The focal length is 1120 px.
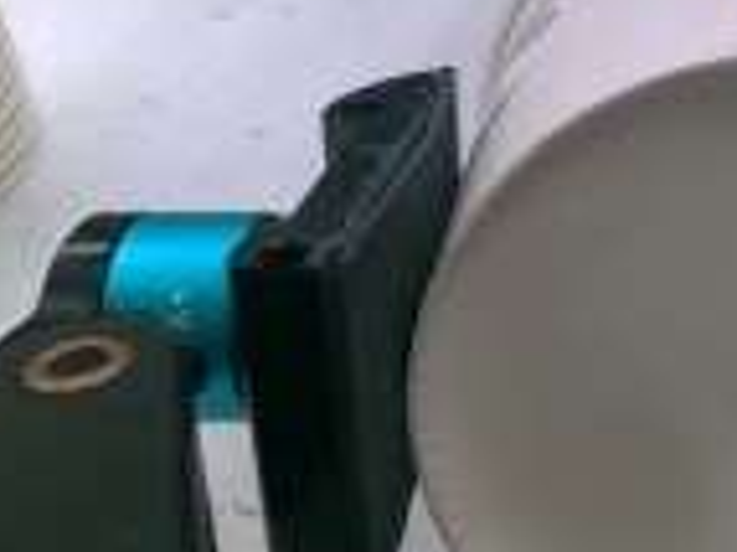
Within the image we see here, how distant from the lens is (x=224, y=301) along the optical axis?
77 millimetres

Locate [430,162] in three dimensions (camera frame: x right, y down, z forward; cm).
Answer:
(0.5, -0.9, 8.8)

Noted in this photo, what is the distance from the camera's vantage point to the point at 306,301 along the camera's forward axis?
7.2 centimetres

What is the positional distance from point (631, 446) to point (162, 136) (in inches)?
10.00

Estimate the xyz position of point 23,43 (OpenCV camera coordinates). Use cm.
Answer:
(-9.5, -6.7, 34.6)

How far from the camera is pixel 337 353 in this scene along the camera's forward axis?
0.075 m

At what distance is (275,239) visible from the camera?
0.248ft

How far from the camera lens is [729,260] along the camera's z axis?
69 mm

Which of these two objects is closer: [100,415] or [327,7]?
[100,415]

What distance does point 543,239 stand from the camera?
71 millimetres

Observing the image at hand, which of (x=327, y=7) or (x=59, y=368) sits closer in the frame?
(x=59, y=368)

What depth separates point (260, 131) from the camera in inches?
12.37

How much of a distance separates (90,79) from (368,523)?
10.68 inches

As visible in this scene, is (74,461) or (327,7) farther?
(327,7)

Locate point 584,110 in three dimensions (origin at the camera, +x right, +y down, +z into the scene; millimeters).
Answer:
(13, -10, 68)

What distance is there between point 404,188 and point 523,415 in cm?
1.8

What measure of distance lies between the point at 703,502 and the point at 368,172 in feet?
0.107

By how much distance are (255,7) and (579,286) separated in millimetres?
295

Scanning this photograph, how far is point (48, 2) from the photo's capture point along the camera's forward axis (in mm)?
359

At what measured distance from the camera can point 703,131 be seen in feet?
0.219
